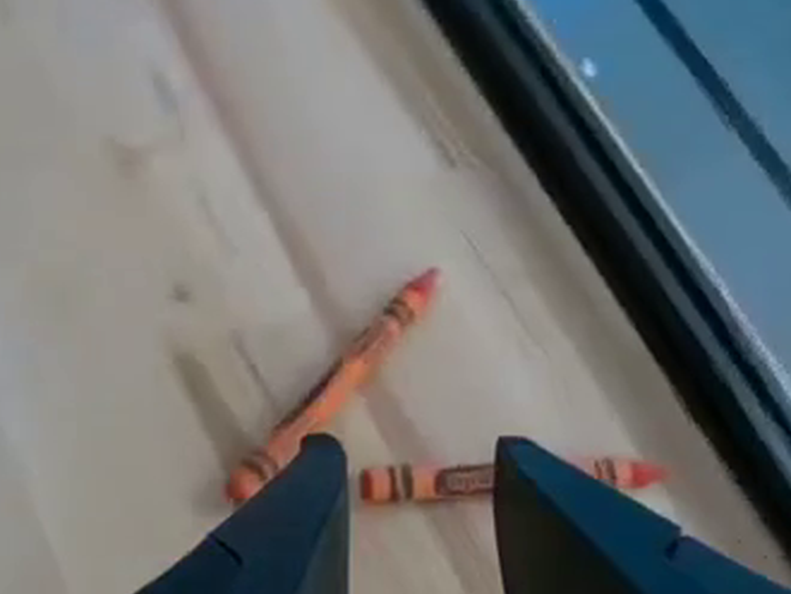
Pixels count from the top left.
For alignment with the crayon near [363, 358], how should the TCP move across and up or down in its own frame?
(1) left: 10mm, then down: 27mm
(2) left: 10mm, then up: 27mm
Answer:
1
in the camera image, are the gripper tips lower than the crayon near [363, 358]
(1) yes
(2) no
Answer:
1
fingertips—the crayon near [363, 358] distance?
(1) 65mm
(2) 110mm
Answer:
2
